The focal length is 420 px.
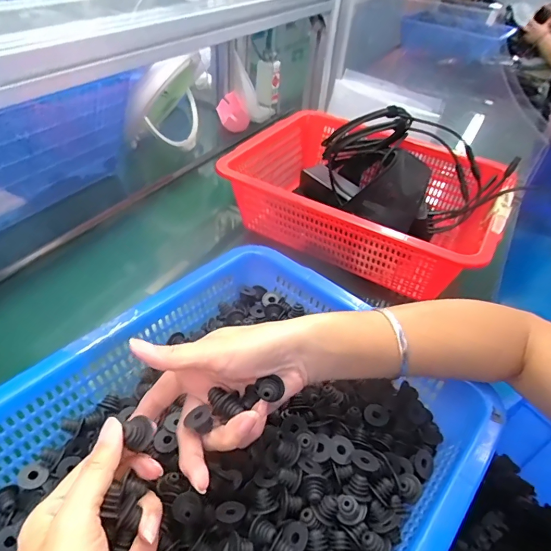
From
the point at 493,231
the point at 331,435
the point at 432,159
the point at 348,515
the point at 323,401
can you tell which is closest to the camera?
the point at 348,515

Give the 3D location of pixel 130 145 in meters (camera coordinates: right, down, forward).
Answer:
(-0.299, -0.268, 0.858)

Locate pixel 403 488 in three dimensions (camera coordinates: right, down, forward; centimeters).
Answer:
(9.9, 16.4, 32.1)

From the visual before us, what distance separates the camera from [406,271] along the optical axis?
0.559 metres

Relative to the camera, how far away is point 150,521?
233mm

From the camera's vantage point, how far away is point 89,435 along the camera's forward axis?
1.193ft

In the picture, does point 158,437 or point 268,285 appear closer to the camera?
point 158,437

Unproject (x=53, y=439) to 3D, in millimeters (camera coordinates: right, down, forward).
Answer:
(-188, 139, 353)

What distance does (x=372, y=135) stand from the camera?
689 millimetres

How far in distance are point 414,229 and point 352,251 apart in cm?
14.6

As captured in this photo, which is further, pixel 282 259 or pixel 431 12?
pixel 431 12

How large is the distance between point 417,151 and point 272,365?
570mm

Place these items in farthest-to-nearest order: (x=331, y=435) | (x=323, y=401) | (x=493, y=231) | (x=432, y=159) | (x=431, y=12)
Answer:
(x=431, y=12) → (x=432, y=159) → (x=493, y=231) → (x=323, y=401) → (x=331, y=435)

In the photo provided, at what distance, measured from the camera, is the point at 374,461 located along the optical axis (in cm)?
32.1

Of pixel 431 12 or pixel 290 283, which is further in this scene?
pixel 431 12

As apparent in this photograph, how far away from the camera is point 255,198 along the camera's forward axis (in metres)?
0.606

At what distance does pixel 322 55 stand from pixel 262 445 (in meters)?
0.810

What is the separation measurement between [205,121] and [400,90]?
465 millimetres

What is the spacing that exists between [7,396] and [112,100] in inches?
19.73

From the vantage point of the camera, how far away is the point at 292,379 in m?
0.300

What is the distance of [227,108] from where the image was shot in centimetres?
101.9

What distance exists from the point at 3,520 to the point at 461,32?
1797 mm

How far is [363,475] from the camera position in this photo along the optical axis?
1.012 feet
